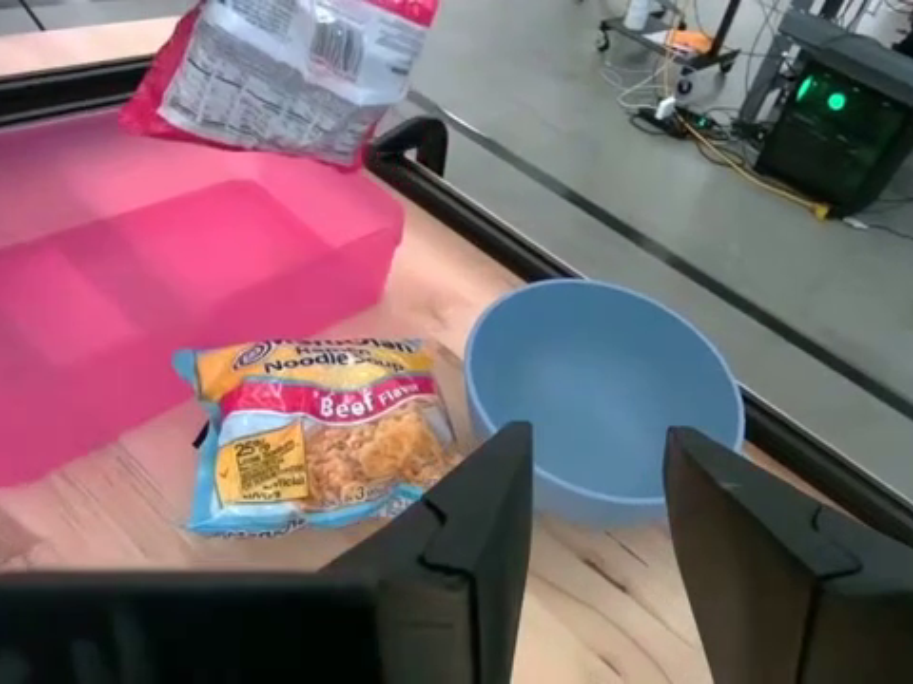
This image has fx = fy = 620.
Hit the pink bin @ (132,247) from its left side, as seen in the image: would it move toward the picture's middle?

yes

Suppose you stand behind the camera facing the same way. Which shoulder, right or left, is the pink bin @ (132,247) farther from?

right

